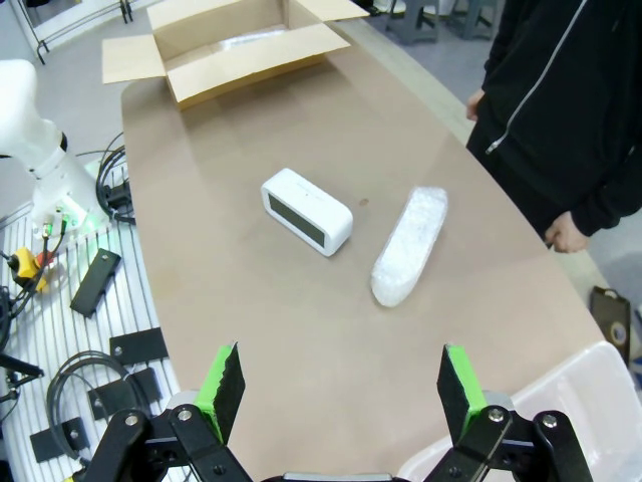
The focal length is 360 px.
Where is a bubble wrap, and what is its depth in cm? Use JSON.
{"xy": [402, 260], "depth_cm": 43.2}
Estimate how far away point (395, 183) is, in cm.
58.9
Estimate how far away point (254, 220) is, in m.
0.557
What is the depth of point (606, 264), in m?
1.588
